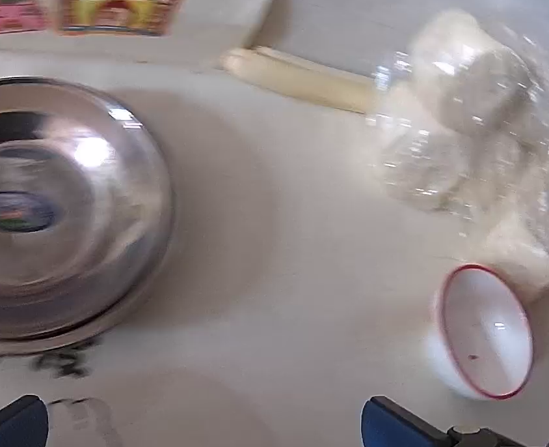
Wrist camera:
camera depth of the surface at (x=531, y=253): 11.8 inches.
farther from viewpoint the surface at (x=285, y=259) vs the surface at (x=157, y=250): The surface at (x=285, y=259).
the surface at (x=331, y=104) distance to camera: 14.9 inches.
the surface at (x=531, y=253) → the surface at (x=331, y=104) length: 7.4 inches.
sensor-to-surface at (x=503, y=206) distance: 12.5 inches.
